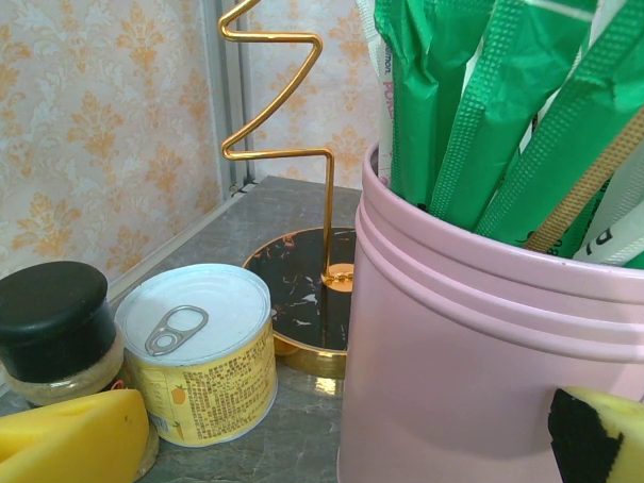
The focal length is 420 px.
[request] If the arm reached for the image centre instead of the smooth pink tub at x=479, y=372, which way would it need to shift to reach the smooth pink tub at x=479, y=372, right or left?
[reply] right
[request] Of the two sideways gaps around the smooth pink tub at x=479, y=372, is the gap to the left border the larger one?
[reply] yes
